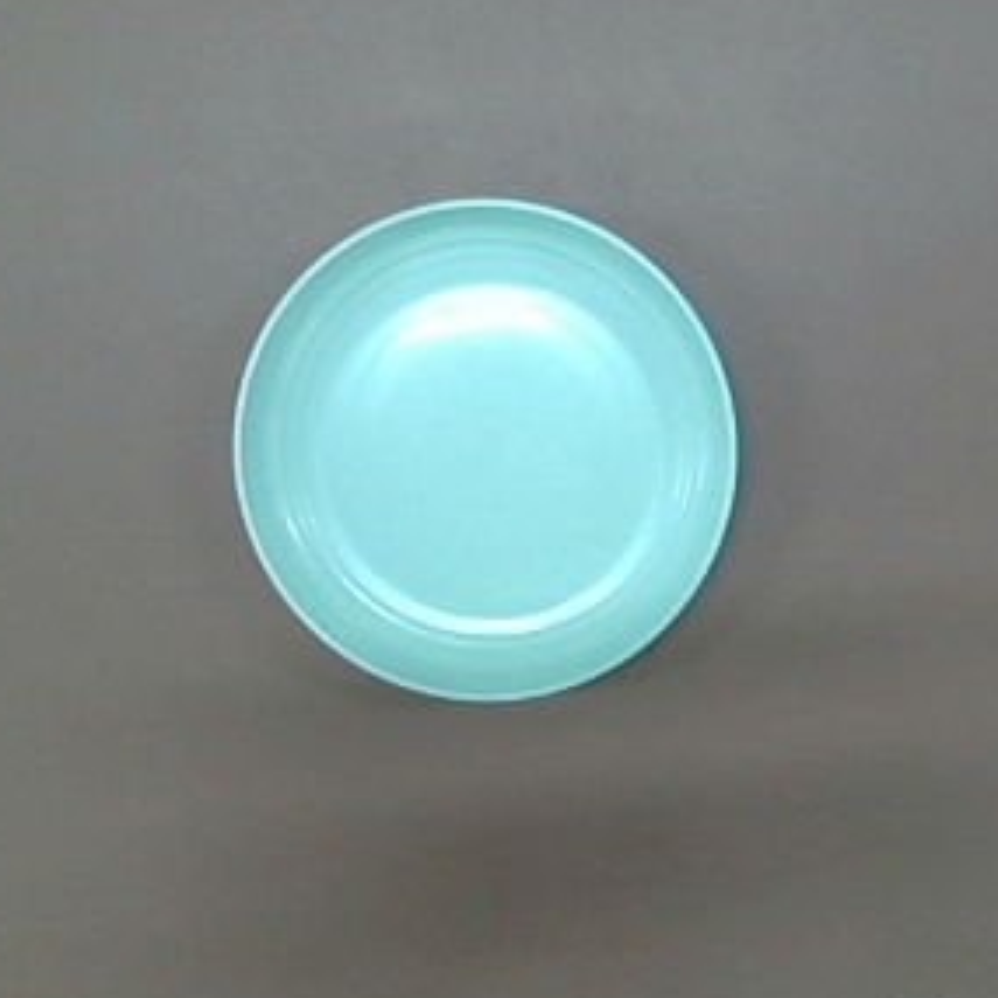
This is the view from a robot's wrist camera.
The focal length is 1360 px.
Q: Does the green plate @ [484, 453] fit in 30 cm of space side to side?
A: Yes
